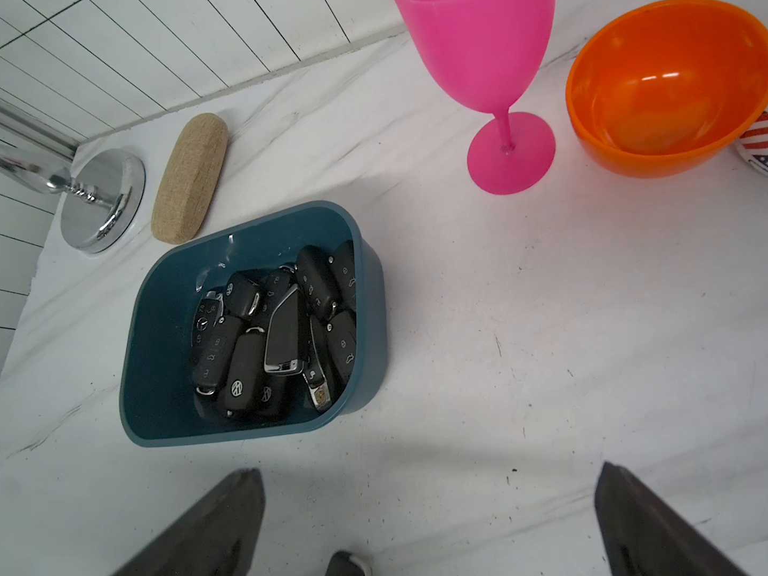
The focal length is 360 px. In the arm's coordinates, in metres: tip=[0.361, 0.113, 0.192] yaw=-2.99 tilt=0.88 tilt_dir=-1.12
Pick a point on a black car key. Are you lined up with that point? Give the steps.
Black car key: pixel (313, 275)
Where the gripper would land, going straight down: (517, 455)
Error right in the picture: about -0.163 m
Error up in the picture: about 0.134 m
Picture right, in the arm's axes = (cos(yaw), sin(yaw)) = (cos(-2.99), sin(-2.99)) = (-0.989, -0.151)
Picture up, in the arm's axes = (-sin(yaw), cos(yaw)) = (0.151, -0.989)
Move = error right * picture right + error up * picture up = -0.163 * (-0.989, -0.151) + 0.134 * (0.151, -0.989) = (0.181, -0.108) m
Goal = tip + move = (0.361, 0.113) + (0.181, -0.108) = (0.542, 0.005) m
Length of the move = sqrt(0.181^2 + (-0.108)^2) = 0.211 m
Lined up (within 0.02 m)? 0.211 >= 0.02, so no
